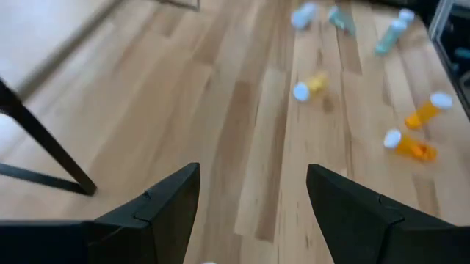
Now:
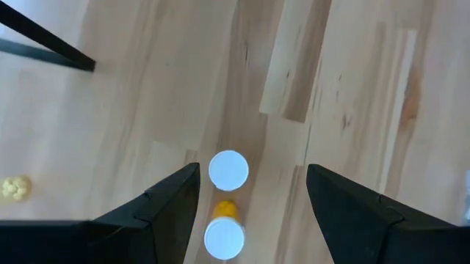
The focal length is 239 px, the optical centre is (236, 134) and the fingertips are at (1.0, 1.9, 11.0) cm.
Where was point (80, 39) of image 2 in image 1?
[89, 170]
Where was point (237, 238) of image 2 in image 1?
out of view
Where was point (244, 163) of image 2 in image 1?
out of view
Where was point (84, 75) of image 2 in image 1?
[83, 199]
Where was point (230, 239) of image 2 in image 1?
out of view
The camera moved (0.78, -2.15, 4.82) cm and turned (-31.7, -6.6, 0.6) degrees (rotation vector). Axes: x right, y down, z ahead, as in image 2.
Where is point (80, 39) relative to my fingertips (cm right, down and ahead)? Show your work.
Same point in image 1: (89, 170)
Lens distortion: small
Corrected for the turn = (89, 170) rotated by (31.7, 6.6, -0.6) degrees = (116, 35)
Parallax in x = 116 − 80 = 36 px
Pixels from centre = 116 − 236 = -120 px
Depth = (focal length × move right − pixels from centre × move ahead) ÷ parallax = (239 × 0.78 − (-120) × 4.82) ÷ 36 = (186.42 − (-578.4)) ÷ 36 = 764.82 ÷ 36 = 21.2 cm
Right of the camera ≈ -14.1 cm
Down from the camera ≈ -8.6 cm
Offset = (right, down, depth) − fingertips = (-14.1, -8.6, 21.2) − (1.0, 1.9, 11.0) = (-15.1, -10.5, 10.2) cm
Would the fingertips close on that exact spot? no
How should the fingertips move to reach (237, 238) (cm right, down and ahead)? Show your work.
Same point in image 1: out of view, so can't triangulate
Estimated depth ≈ 15.0 cm
Right of the camera = (x − centre x) × depth ÷ focal length = (237 − 236) × 15.0 ÷ 239 = 0.1 cm
Down from the camera = (y − centre y) × depth ÷ focal length = (238 − 134) × 15.0 ÷ 239 = 6.5 cm
Offset = (right, down, depth) − fingertips = (0.1, 6.5, 15.0) − (1.0, 1.9, 11.0) = (-0.9, 4.6, 4.0) cm
Would the fingertips close on that exact spot? no
